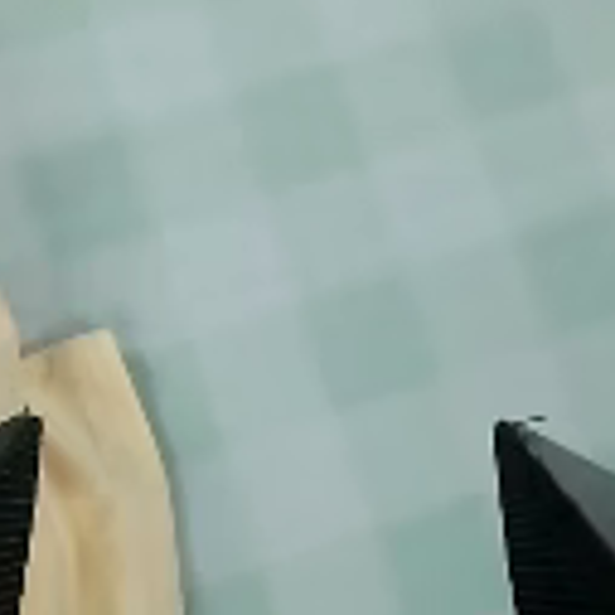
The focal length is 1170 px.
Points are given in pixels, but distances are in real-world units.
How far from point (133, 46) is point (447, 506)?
190mm

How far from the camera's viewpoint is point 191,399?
38.3cm

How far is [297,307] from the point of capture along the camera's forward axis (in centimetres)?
39.1

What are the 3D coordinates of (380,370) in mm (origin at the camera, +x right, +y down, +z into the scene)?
(24, 21, 389)

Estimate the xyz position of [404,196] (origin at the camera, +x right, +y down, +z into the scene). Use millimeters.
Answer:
(33, -38, 400)

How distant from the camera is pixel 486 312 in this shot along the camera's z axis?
395mm

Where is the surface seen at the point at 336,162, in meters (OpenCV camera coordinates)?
(0.010, -0.050, 0.401)

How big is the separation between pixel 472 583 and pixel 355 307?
0.097m

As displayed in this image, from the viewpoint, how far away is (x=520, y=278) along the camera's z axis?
0.398 metres

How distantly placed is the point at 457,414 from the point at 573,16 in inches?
5.87

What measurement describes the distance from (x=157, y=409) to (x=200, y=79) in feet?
0.378

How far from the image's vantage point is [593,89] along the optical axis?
411 millimetres

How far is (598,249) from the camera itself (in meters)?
0.401

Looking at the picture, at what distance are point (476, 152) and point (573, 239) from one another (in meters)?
0.045

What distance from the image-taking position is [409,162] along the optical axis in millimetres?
403

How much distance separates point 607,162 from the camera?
0.407 metres

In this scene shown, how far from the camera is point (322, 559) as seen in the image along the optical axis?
377 millimetres

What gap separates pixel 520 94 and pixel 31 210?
174 mm
